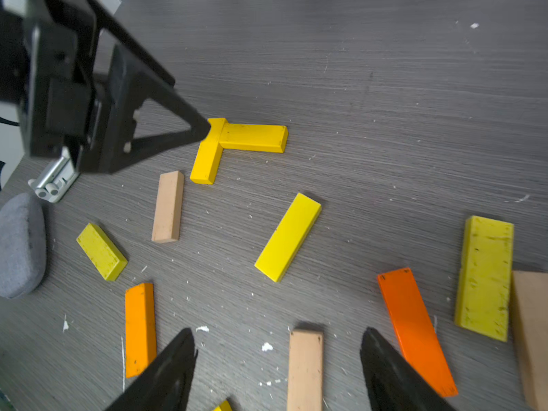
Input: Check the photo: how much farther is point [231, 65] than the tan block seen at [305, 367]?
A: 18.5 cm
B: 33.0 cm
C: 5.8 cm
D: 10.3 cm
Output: A: 18.5 cm
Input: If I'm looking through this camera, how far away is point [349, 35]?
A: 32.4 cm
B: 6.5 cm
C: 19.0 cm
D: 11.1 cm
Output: A: 32.4 cm
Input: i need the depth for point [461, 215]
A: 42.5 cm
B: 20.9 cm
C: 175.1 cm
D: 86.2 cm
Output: B: 20.9 cm
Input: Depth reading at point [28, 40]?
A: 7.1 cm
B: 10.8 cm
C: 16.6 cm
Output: B: 10.8 cm
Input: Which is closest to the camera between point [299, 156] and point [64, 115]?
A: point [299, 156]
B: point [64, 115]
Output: B: point [64, 115]
